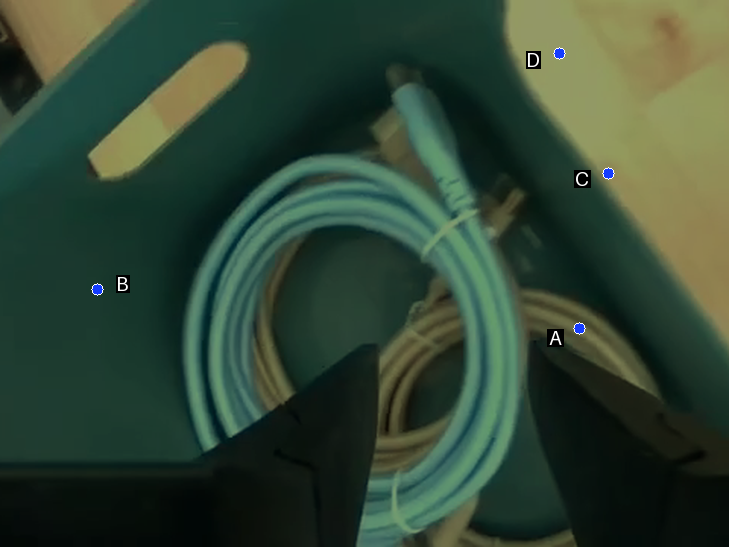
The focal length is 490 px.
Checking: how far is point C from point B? 21.1 cm
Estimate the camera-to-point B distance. 18.5 cm
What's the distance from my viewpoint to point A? 18.2 cm
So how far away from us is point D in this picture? 20.9 cm
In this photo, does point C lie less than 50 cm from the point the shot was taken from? yep
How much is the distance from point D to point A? 12.1 cm
